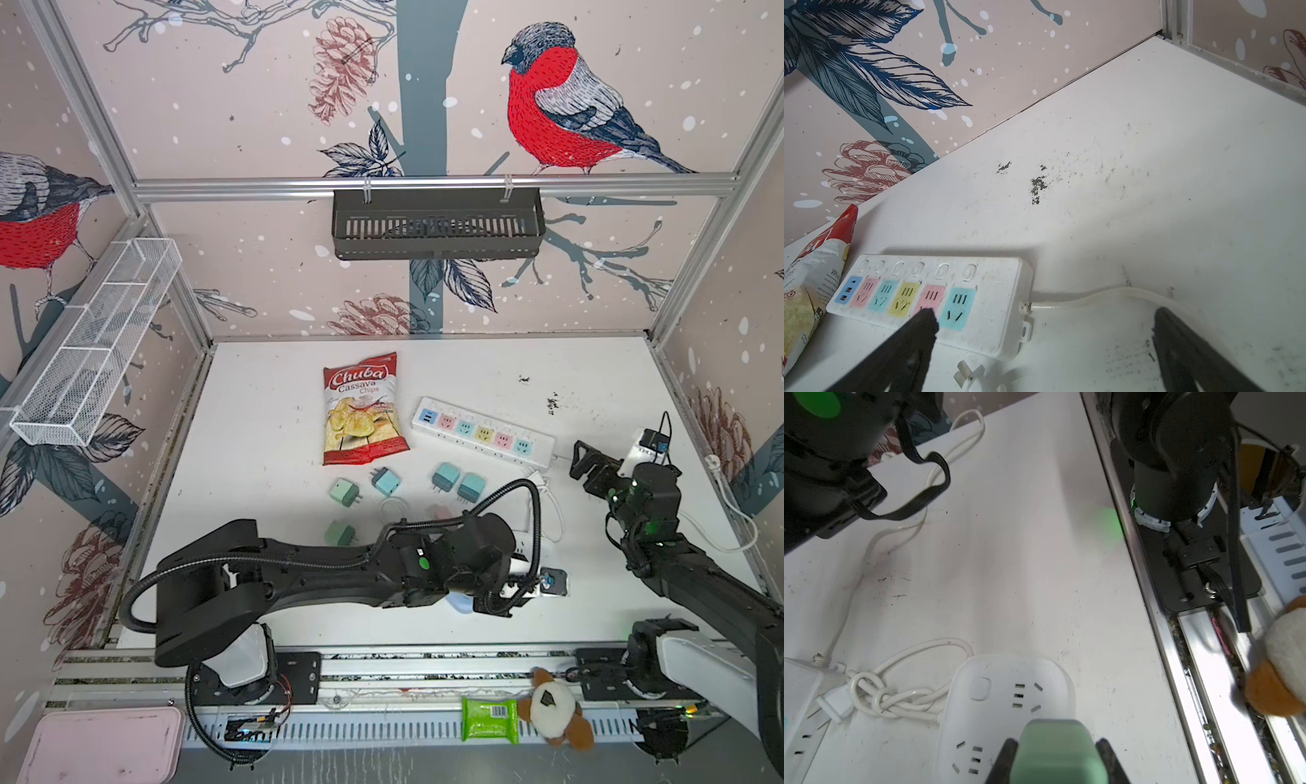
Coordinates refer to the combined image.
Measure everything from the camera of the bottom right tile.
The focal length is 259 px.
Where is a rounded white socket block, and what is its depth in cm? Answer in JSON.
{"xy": [1004, 692], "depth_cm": 19.1}
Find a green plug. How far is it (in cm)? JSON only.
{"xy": [1057, 776], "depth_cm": 6.6}
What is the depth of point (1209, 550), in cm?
20.1
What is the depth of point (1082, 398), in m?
0.34
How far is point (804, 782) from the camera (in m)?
0.24
